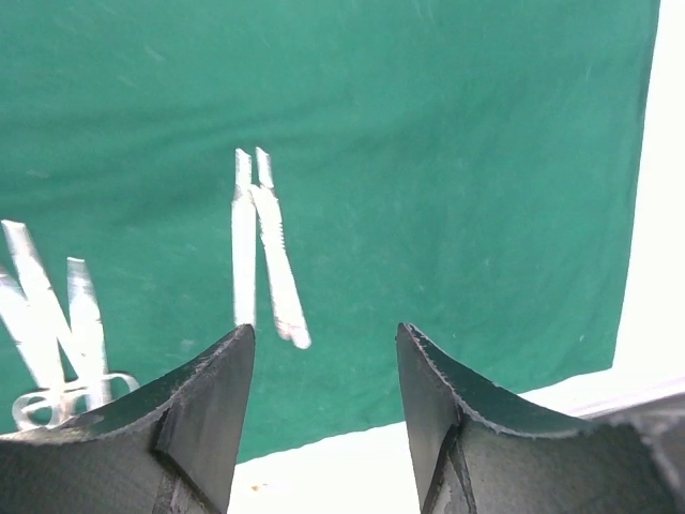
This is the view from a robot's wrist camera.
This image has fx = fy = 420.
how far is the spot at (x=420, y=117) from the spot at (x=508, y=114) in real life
2.8 inches
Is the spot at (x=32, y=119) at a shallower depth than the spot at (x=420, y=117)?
Yes
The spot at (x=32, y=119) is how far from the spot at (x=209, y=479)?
9.3 inches
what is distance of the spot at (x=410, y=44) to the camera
10.7 inches
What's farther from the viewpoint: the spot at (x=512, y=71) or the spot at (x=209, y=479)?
The spot at (x=512, y=71)
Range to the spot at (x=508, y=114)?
12.0 inches
